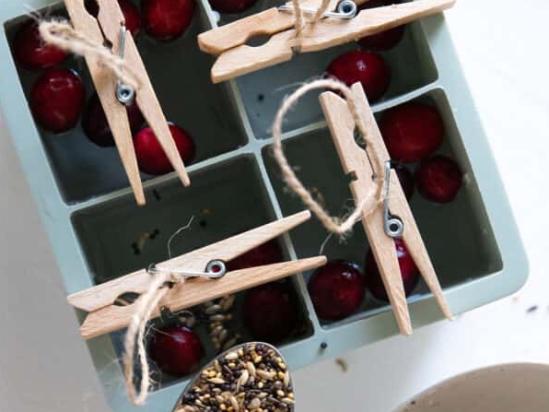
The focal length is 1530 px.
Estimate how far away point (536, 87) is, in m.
0.478
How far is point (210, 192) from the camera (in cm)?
45.2
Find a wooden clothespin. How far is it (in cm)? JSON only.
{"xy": [124, 50], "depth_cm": 40.9}
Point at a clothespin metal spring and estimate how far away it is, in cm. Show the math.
Location: (121, 87)
Endpoints: (122, 21), (124, 106)
Size in the image = √((124 - 122)² + (106 - 21)²) = 85 px
Real size ≈ 2.3 cm
Depth = focal length × real size / size in the image = 1530 × 2.3 / 85 = 41.4 cm
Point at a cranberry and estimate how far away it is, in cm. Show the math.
Location: (404, 272)
Endpoints: (367, 284), (414, 261)
Size in the image = √((414 - 367)² + (284 - 261)²) = 52 px
Real size ≈ 1.5 cm
Depth = focal length × real size / size in the image = 1530 × 1.5 / 52 = 44.1 cm
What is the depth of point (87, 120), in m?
0.435
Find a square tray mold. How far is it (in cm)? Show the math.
Location: (245, 143)
Endpoints: (4, 112), (495, 165)
Size in the image = √((495 - 4)² + (165 - 112)²) = 494 px
Real size ≈ 13.9 cm
Depth = focal length × real size / size in the image = 1530 × 13.9 / 494 = 43.1 cm
